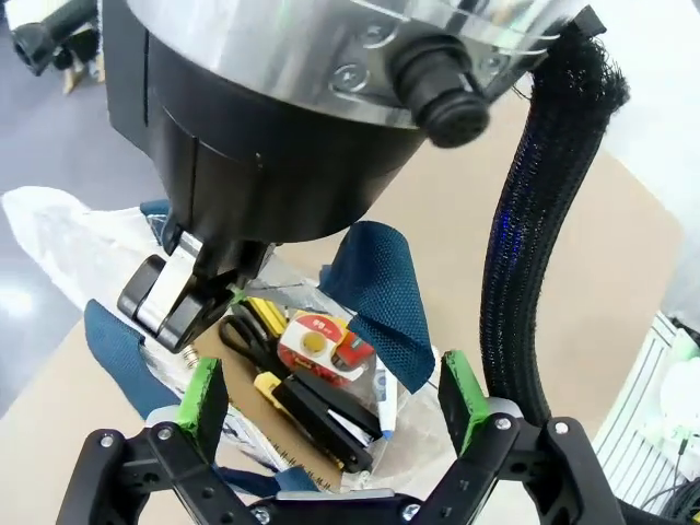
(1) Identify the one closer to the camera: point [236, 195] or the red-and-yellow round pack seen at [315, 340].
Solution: Point [236, 195]
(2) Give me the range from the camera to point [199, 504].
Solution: Approx. 0.071 m
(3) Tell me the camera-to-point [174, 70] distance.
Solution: Approx. 0.061 m
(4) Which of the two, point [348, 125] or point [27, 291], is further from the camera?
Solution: Point [27, 291]
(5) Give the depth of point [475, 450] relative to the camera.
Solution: Approx. 0.088 m
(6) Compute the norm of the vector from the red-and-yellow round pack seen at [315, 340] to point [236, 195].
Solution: Approx. 0.366 m
